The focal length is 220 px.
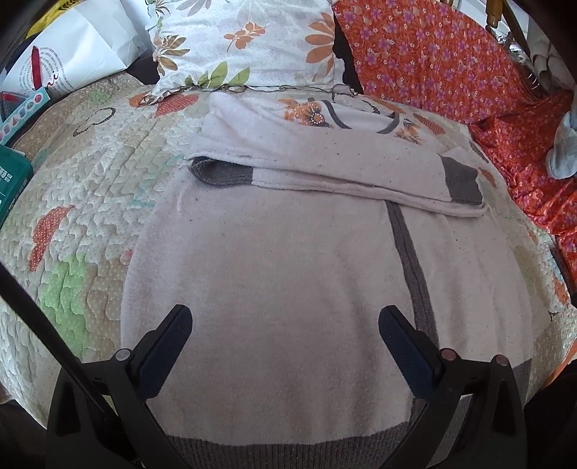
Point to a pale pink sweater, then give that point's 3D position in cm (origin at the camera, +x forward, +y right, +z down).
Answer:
(281, 274), at (15.4, -0.3, 2.3)

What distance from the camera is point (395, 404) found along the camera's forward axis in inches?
4.11

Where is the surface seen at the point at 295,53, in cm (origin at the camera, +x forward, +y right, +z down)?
(31.4, 1.9, -36.3)

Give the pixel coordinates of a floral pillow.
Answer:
[249,40]

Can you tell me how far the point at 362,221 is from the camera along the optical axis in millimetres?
184

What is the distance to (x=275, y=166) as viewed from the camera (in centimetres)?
19.2

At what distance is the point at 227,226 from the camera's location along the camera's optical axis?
0.172m

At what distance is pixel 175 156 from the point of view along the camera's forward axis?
23.5 cm

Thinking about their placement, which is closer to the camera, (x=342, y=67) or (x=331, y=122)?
(x=331, y=122)

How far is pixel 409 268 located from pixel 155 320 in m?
0.192

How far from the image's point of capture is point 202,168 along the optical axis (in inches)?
7.49

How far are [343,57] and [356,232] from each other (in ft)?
1.600

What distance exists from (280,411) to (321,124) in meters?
0.323

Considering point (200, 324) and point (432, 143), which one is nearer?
point (200, 324)

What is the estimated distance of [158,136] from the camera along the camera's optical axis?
10.06 inches

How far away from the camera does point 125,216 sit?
0.568 feet

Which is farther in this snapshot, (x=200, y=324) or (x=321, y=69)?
(x=321, y=69)

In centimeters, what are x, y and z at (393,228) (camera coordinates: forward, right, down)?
(18.1, 9.6, -1.2)
